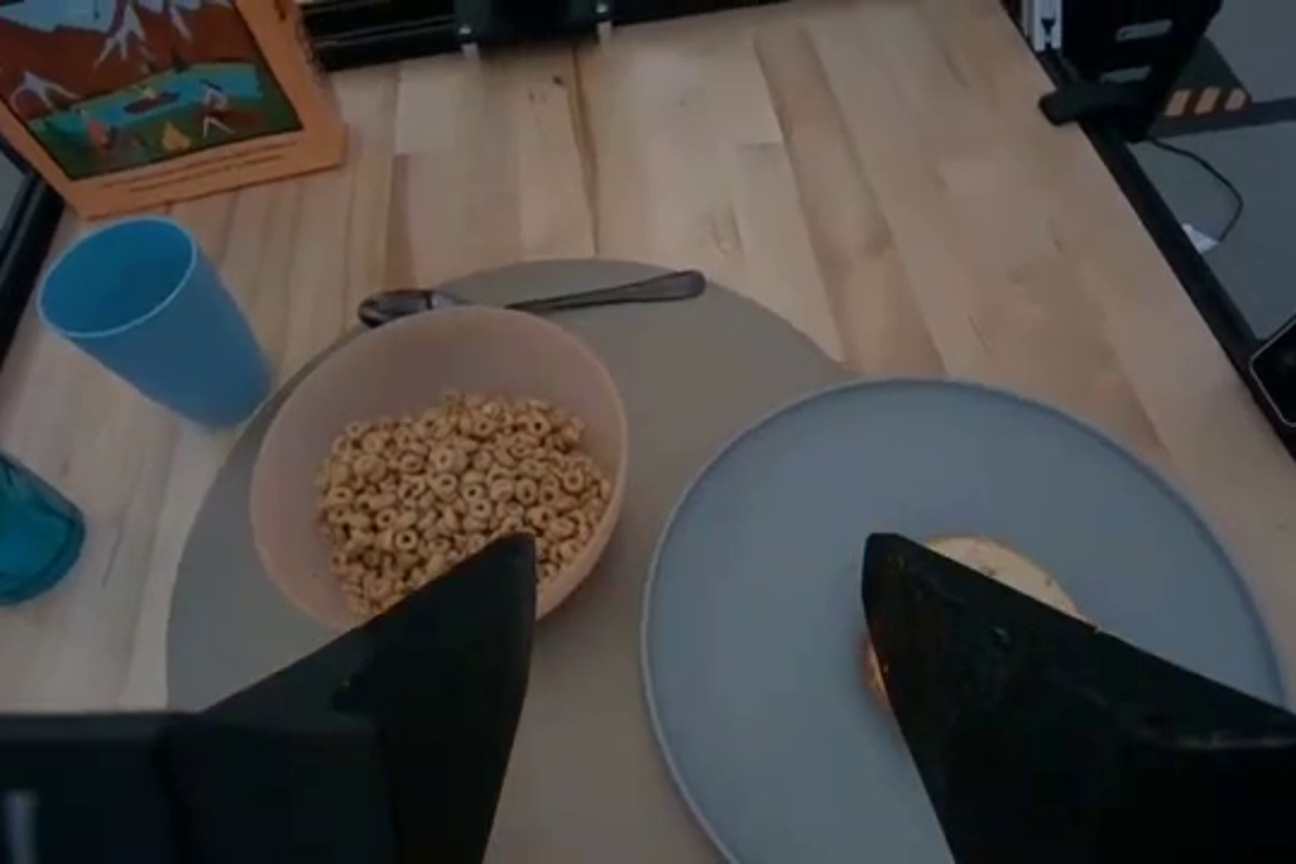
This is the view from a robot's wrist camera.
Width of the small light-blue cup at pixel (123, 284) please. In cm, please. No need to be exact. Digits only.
7
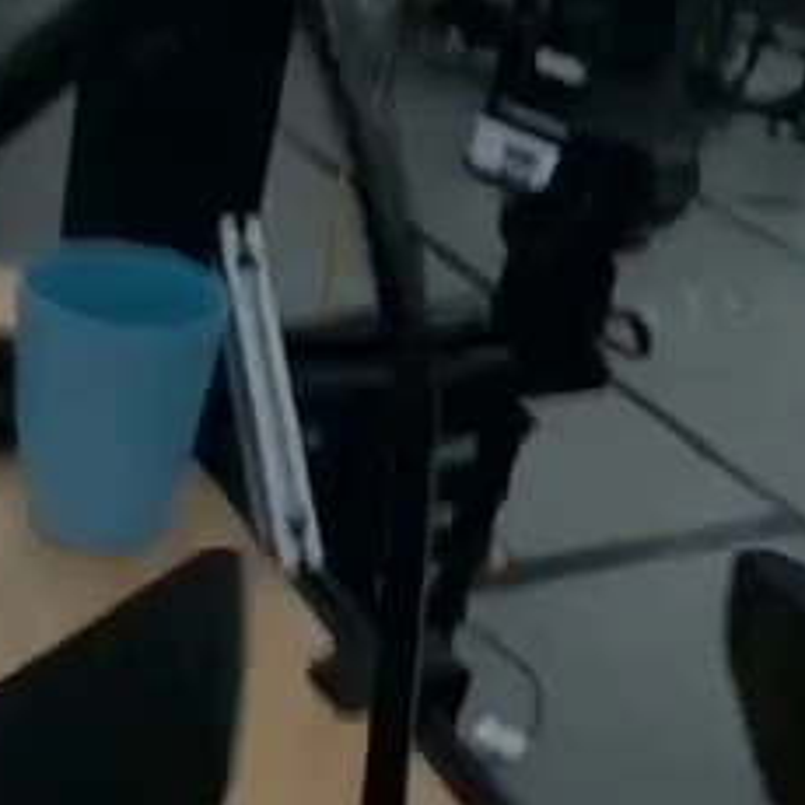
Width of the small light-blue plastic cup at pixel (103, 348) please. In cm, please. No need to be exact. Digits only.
7
